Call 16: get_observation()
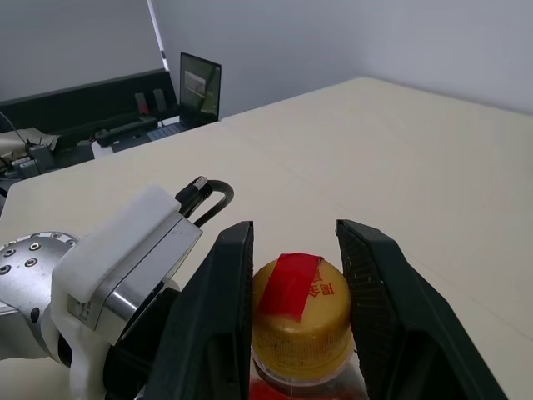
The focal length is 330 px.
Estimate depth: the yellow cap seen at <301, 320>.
Roughly 3 inches from the viewpoint.
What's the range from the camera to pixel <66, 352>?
The depth is 6 inches.
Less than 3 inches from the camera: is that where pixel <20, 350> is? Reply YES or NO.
NO
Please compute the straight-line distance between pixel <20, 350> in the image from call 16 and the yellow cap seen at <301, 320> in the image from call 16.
Around 7 inches, point to point.
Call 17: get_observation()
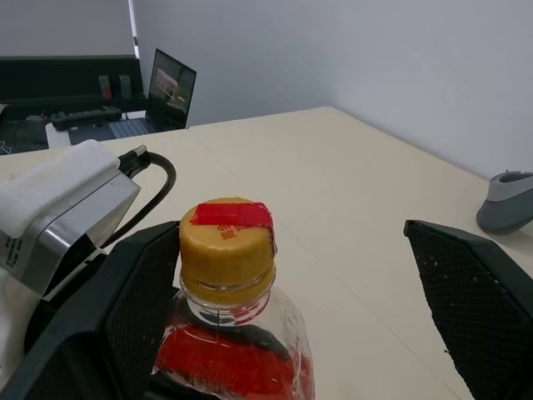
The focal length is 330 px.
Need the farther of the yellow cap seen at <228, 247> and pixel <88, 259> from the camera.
It would be pixel <88, 259>.
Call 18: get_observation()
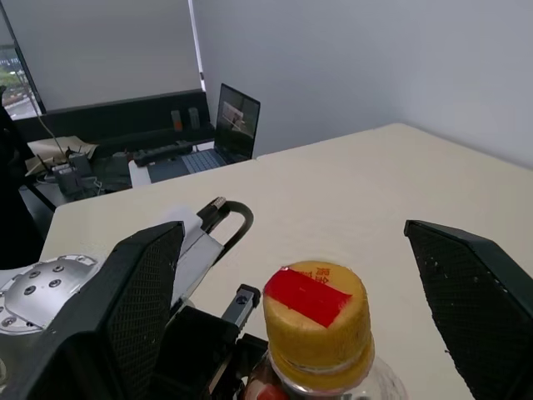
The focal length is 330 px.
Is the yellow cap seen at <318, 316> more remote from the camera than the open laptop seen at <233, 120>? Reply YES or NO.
NO
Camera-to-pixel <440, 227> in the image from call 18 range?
About 4 inches from the camera.
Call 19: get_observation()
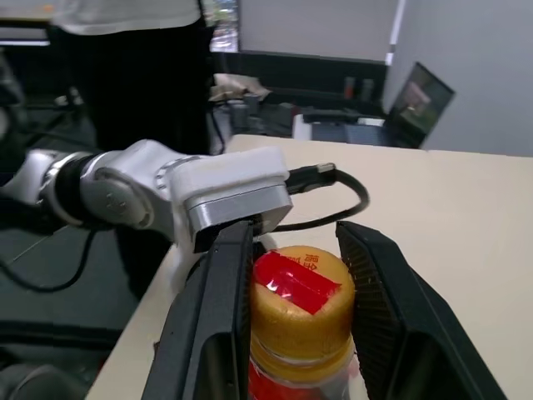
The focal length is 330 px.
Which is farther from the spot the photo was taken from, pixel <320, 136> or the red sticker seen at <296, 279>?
Pixel <320, 136> is farther.
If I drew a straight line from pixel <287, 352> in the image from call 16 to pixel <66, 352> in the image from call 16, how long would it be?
5 inches
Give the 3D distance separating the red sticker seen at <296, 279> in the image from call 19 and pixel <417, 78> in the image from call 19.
They're about 41 inches apart.
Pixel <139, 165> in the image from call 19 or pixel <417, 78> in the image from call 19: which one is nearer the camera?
Pixel <139, 165> in the image from call 19, by the look of it.
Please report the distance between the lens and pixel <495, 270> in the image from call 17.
That's 3 inches.
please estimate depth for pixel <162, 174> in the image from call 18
Close to 37 inches.
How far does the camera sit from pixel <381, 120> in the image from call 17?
I'd say 29 inches.
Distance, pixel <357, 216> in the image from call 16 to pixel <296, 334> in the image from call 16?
It comes to 12 inches.
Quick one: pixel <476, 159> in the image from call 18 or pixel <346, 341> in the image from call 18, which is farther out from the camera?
The farther one is pixel <476, 159> in the image from call 18.
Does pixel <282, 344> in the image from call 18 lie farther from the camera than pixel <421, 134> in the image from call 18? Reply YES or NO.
NO
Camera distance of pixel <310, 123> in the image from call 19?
Roughly 41 inches.
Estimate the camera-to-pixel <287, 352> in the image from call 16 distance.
Looks like 3 inches.
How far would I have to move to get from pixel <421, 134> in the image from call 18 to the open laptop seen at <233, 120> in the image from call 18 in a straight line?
My estimate is 22 inches.
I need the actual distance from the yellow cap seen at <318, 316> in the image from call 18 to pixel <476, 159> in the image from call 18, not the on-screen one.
~26 inches
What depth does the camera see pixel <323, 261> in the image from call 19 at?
The camera is 3 inches from pixel <323, 261> in the image from call 19.
